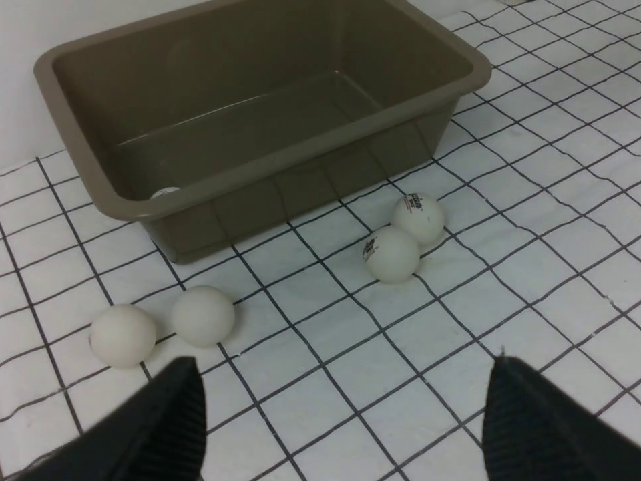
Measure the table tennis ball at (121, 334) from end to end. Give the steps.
True size: about 3.8 cm
Edge pixels: (101, 314), (145, 358)
Size in the image = sqrt((145 - 101)^2 + (358 - 314)^2) = 62 px
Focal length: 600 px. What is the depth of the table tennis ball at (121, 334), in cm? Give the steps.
Depth = focal length * true size / size in the image = 600 * 3.8 / 62 = 36.8 cm
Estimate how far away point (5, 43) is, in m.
0.46
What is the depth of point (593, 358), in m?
0.39
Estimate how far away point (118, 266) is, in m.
0.45
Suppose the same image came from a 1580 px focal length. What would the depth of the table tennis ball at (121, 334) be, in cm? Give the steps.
Depth = focal length * true size / size in the image = 1580 * 3.8 / 62 = 96.8 cm
